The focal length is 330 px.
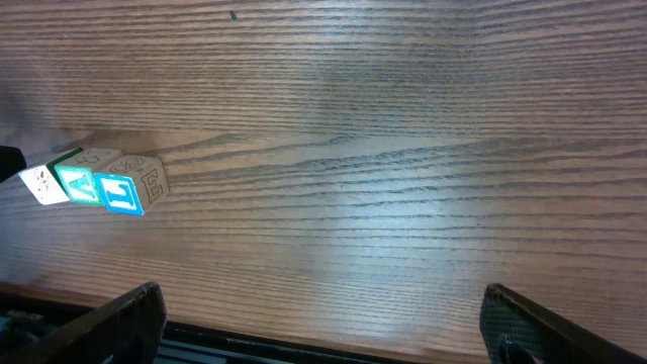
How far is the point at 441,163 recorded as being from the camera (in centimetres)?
18.9

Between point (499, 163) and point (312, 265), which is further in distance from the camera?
point (312, 265)

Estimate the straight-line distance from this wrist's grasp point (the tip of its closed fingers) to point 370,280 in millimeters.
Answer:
158

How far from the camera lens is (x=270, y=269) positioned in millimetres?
262

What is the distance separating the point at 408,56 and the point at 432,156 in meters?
0.06

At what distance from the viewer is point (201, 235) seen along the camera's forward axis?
0.26 m

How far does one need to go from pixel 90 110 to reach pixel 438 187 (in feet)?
0.78

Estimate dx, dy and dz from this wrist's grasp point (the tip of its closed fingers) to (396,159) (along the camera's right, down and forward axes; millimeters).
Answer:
(45, -48, 98)

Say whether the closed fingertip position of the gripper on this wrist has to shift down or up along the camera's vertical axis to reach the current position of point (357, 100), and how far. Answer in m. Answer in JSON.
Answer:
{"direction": "up", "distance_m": 0.079}

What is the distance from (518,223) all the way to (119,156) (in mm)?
270

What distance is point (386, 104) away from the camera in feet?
0.59

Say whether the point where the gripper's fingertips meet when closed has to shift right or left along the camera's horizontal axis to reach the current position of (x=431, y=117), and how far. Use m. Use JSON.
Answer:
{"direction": "right", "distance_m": 0.060}

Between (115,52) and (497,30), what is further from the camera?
(115,52)

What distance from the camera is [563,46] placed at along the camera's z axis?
0.488 ft

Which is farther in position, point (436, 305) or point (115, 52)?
point (436, 305)

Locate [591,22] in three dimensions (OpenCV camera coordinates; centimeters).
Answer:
(11.9, -6.9, 14.3)

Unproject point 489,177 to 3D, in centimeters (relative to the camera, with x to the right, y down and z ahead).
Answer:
(9.6, -0.2, 18.6)

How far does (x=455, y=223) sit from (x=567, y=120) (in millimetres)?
81

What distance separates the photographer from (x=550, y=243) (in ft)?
0.65

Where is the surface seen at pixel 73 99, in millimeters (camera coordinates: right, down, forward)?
(-172, -56, 225)

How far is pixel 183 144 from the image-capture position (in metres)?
0.22

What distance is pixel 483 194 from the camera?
7.54 inches

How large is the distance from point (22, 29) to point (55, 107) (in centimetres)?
5.0

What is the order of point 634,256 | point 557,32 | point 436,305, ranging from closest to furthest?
point 557,32 → point 634,256 → point 436,305

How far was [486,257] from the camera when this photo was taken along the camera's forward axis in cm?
21.1

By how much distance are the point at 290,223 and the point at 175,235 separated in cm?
10.4

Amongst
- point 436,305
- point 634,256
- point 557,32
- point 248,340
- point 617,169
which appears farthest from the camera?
point 248,340
